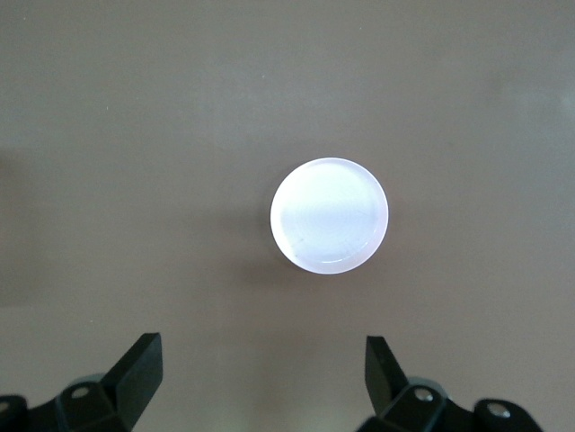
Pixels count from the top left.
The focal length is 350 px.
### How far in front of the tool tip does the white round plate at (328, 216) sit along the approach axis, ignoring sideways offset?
395 millimeters

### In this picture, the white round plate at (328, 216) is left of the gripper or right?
Right

